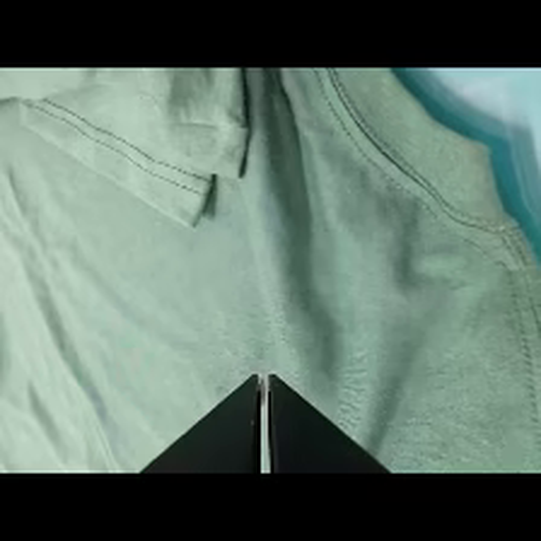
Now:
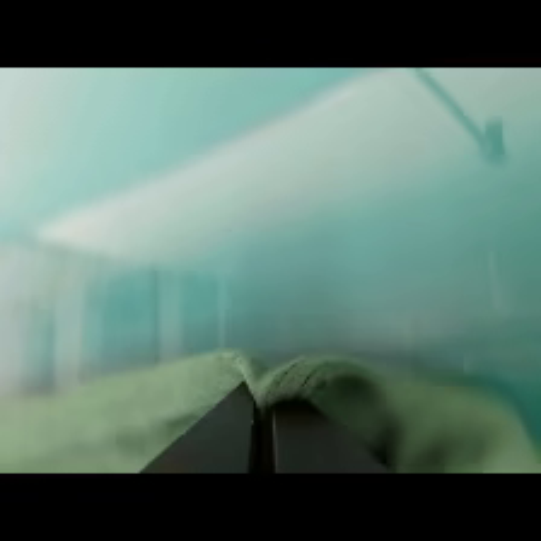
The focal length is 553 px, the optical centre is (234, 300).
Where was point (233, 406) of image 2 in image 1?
on the gripper
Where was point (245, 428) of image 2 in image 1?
on the gripper
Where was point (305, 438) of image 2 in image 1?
on the gripper
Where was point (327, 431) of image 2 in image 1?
on the gripper
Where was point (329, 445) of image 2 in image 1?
on the gripper
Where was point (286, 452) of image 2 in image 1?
on the gripper
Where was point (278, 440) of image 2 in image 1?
on the gripper
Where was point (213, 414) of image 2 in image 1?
on the gripper
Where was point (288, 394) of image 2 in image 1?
on the gripper
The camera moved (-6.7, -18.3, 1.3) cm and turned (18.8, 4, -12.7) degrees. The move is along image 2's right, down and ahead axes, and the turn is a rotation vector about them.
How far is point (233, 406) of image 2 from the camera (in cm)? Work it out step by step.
In image 1: it moves with the camera, so can't triangulate
Depth by eye ≈ 13.7 cm
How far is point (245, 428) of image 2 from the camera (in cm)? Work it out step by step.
In image 1: it moves with the camera, so can't triangulate
Depth by eye ≈ 12.4 cm
